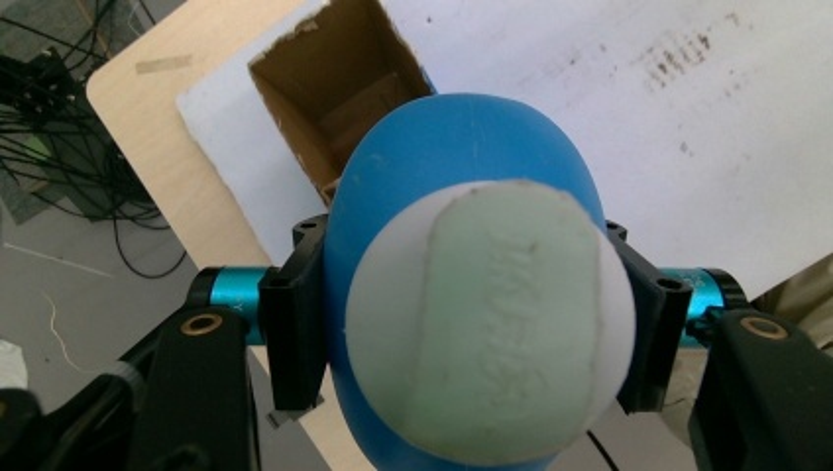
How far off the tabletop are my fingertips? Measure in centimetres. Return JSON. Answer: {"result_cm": 32.2}
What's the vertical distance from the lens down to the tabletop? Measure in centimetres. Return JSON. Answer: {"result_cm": 43.5}
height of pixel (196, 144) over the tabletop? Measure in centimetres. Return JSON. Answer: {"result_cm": 0.0}
